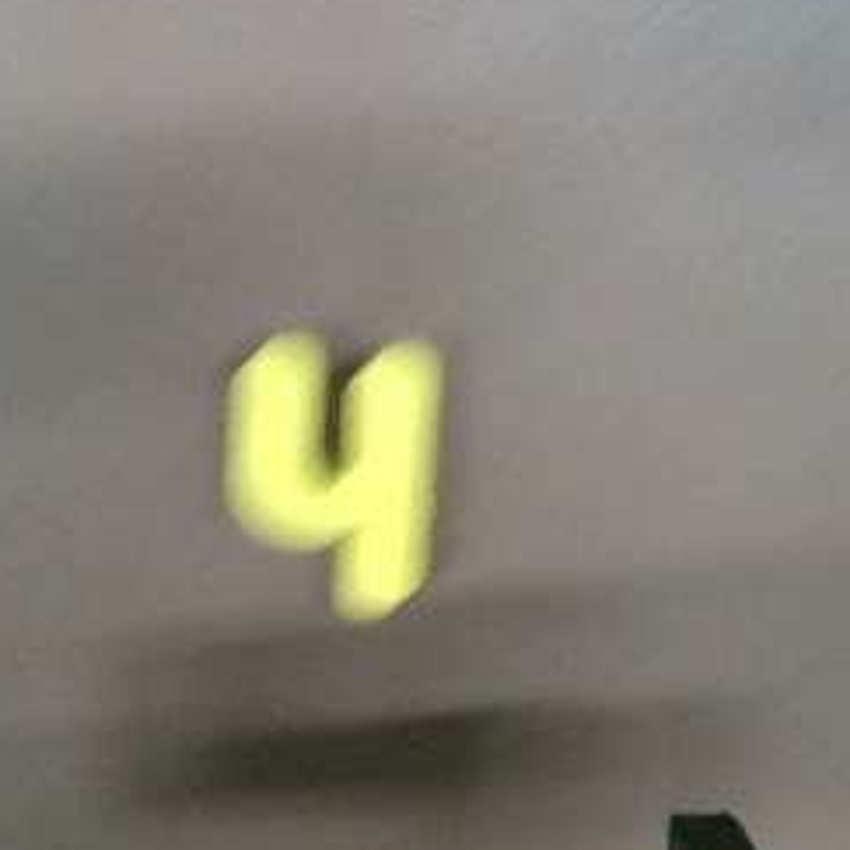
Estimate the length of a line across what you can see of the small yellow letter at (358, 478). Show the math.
True size ≈ 2.6 cm
Endpoints: (228, 470), (434, 483)
Apparent size = √((434 - 228)² + (483 - 470)²) = 206 px
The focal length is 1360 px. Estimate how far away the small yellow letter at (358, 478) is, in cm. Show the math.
Depth = focal length · true size / apparent size = 1360 · 2.6 / 206 = 17.2 cm
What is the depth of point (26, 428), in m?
0.177
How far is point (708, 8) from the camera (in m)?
0.166
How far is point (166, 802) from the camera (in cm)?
18.6
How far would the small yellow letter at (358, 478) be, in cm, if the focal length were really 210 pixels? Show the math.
Depth = focal length · true size / apparent size = 210 · 2.6 / 206 = 2.7 cm
